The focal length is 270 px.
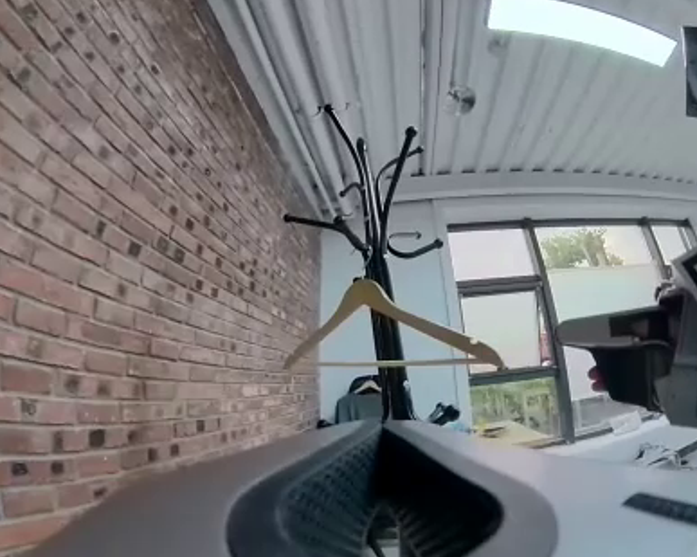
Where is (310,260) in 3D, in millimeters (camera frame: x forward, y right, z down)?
(2137, -298, -142)

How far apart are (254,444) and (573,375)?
2.63 m

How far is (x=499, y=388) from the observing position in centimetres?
201.9

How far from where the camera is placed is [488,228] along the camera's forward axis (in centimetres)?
251.1

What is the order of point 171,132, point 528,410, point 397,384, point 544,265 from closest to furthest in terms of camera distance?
point 397,384 < point 171,132 < point 528,410 < point 544,265

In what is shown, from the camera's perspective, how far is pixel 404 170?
2377 millimetres

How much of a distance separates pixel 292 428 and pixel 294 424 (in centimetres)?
3.3

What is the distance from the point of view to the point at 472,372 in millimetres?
2102

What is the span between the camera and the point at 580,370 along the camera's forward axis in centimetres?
190.7

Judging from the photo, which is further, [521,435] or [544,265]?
[544,265]

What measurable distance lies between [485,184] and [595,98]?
1186mm

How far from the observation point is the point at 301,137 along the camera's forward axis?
157.7cm

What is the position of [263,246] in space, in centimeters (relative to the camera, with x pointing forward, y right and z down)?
(139.3, -43.8, -16.9)

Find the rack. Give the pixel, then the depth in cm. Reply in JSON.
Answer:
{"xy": [377, 224], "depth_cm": 56.2}

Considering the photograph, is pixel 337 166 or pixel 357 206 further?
pixel 357 206

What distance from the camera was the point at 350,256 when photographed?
241.3 cm

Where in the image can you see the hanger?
[386,328]

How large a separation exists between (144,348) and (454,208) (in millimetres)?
2459

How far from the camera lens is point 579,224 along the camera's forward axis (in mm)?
2372
